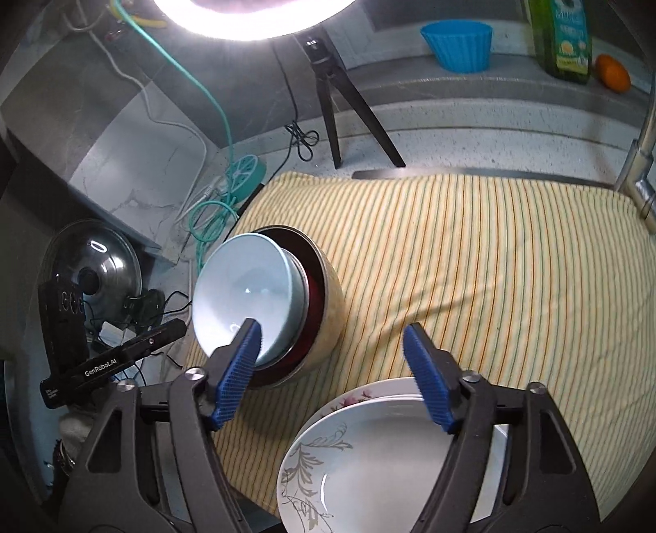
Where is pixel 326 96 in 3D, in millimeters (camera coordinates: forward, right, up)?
(274, -3, 207)

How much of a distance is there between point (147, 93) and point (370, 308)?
2.043 feet

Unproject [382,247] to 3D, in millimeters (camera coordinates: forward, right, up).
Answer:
(252, 54, 12)

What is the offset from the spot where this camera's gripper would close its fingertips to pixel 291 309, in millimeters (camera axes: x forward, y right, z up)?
(34, -26, 3)

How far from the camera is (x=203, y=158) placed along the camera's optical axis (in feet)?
1.760

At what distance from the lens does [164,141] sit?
1.433 ft

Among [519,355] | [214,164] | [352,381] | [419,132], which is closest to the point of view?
[519,355]

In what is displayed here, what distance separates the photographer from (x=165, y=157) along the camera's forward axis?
0.448 m

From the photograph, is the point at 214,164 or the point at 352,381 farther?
the point at 214,164

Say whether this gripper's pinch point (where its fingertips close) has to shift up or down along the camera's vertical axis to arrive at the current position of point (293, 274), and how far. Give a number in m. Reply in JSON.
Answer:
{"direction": "up", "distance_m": 0.026}

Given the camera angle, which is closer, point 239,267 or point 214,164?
point 239,267

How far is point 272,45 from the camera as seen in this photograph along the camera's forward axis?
0.283 metres

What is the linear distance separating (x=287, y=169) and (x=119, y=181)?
35.9cm

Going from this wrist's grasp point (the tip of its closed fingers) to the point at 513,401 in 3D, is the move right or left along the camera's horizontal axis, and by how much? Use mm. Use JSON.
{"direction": "right", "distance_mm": 62}

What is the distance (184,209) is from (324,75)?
0.436 metres

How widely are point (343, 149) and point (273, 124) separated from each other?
169 millimetres

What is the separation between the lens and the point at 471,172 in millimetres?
269

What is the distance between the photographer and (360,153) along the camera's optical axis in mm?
387

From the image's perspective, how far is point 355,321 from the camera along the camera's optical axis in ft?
0.744

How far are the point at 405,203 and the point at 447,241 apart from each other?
0.226 feet

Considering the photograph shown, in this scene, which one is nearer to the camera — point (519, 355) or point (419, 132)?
point (519, 355)

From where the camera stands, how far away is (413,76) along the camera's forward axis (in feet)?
0.966

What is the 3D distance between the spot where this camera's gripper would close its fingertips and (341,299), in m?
0.076

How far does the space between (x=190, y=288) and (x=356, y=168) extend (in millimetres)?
362

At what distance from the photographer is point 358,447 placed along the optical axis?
0.152 metres

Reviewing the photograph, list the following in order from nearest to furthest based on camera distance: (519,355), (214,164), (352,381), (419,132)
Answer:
1. (519,355)
2. (352,381)
3. (419,132)
4. (214,164)

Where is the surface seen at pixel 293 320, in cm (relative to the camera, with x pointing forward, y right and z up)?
(16.6, -2.4, -4.1)
